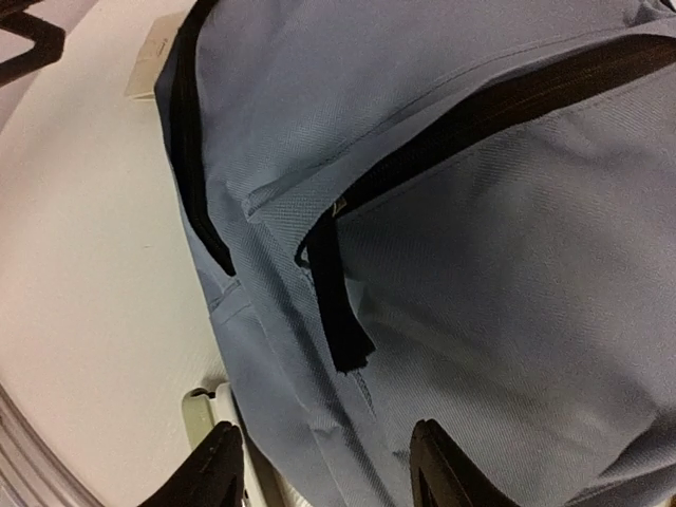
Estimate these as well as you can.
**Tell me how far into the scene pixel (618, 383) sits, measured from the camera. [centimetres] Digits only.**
9.3

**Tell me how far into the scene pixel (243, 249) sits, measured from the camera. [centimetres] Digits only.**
16.2

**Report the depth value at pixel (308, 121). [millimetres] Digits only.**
156

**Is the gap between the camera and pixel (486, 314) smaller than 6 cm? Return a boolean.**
false

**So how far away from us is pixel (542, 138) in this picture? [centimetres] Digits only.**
11.4

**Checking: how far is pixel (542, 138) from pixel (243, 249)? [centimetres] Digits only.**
13.3

